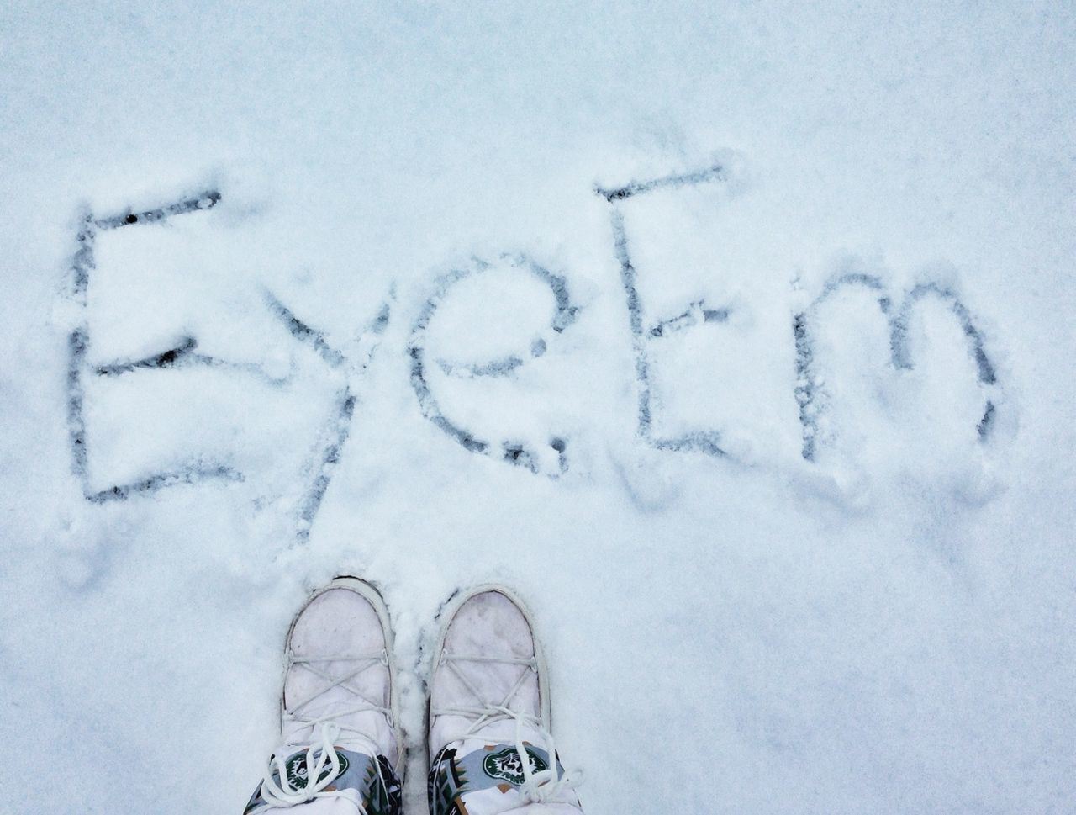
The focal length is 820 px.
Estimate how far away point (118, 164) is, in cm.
75.9
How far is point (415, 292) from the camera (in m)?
0.756
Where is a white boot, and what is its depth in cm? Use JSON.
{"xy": [338, 706], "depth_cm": 72.4}
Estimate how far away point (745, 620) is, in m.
0.747
